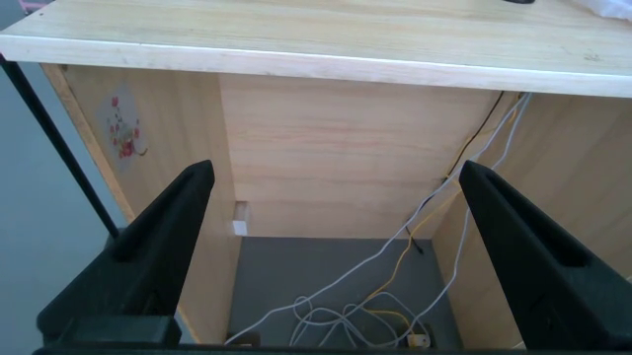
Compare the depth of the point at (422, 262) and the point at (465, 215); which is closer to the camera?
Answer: the point at (465, 215)
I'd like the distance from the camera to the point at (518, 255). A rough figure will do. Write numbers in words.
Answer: ten centimetres
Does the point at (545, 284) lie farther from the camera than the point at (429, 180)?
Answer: no
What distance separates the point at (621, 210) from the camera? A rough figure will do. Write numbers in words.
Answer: fifty-eight centimetres
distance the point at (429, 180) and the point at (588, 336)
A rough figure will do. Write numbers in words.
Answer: one hundred two centimetres
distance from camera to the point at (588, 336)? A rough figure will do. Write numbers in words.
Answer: seven centimetres
